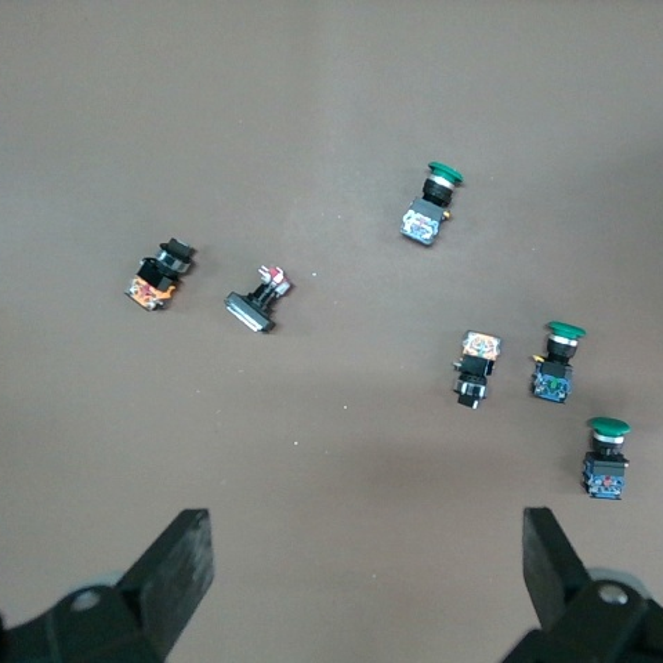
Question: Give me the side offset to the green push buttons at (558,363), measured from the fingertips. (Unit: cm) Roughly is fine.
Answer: 17cm to the right

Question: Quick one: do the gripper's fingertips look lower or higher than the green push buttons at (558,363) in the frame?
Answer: lower

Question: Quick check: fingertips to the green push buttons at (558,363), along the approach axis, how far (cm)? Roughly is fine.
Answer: 37cm

